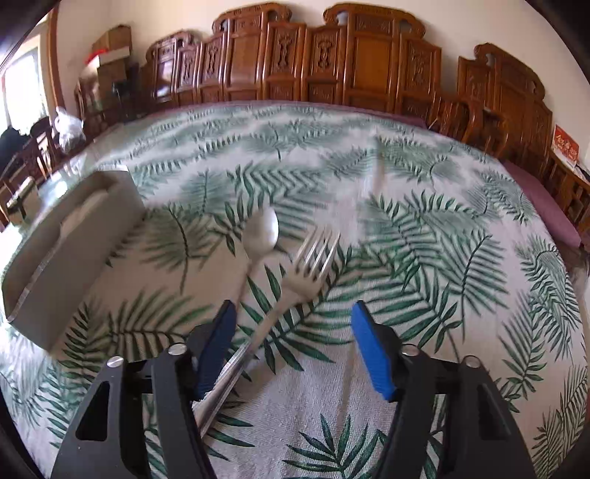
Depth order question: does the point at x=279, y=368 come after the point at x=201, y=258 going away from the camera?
No

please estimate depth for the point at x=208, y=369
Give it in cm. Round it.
7 centimeters

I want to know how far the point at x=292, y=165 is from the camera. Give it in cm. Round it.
27 centimeters

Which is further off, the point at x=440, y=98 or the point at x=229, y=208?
The point at x=440, y=98

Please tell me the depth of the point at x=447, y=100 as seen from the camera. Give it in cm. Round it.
59 centimeters

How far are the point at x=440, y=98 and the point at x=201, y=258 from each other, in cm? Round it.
109 centimeters

